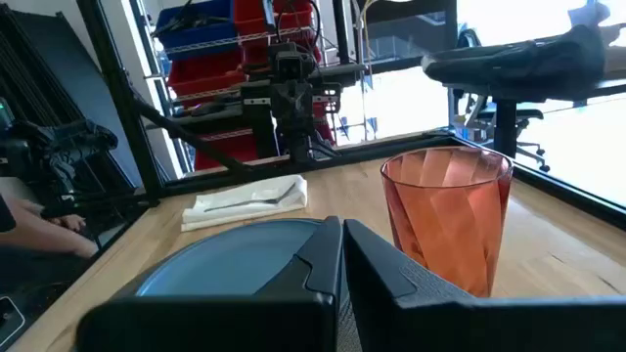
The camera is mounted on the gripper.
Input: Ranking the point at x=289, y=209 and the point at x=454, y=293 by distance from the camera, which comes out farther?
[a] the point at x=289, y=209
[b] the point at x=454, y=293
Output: a
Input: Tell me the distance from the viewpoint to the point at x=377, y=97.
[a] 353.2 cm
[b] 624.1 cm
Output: a
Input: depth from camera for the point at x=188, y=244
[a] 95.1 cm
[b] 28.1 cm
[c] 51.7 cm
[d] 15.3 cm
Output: c
